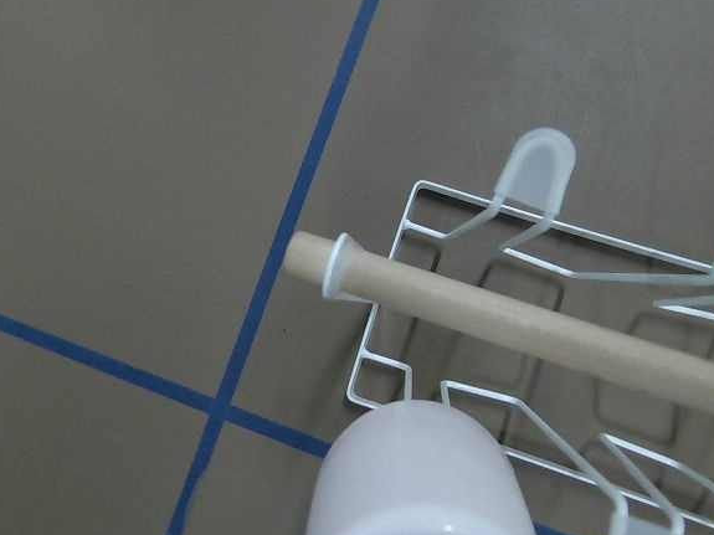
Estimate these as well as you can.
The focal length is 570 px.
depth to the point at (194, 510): 0.341 m.
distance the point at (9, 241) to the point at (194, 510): 0.207 m.
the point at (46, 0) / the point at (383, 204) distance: 0.266 m.
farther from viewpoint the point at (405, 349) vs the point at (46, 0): The point at (46, 0).
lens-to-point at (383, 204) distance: 0.341 m.
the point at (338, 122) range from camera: 0.349 m.
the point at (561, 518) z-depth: 0.312 m.
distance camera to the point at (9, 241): 0.374 m.
